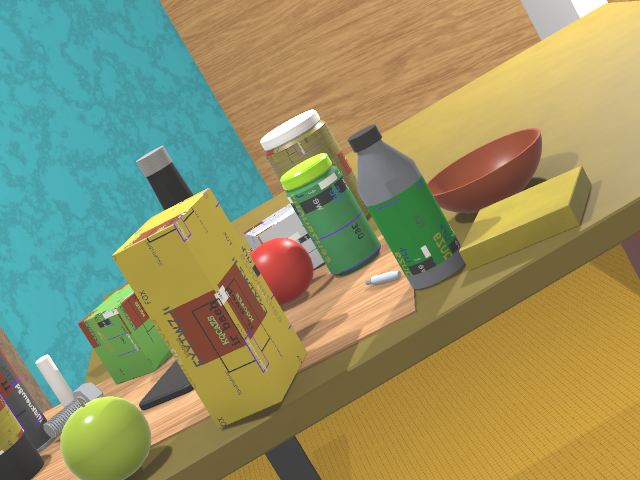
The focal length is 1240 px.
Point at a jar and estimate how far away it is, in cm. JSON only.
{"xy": [331, 215], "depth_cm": 132.8}
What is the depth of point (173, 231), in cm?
104.2
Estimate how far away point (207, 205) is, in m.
1.111
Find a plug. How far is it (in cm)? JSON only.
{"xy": [383, 278], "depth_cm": 124.1}
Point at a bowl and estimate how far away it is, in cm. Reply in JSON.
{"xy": [485, 163], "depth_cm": 137.5}
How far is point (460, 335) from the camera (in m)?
1.078
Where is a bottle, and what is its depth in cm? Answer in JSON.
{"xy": [405, 210], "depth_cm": 113.7}
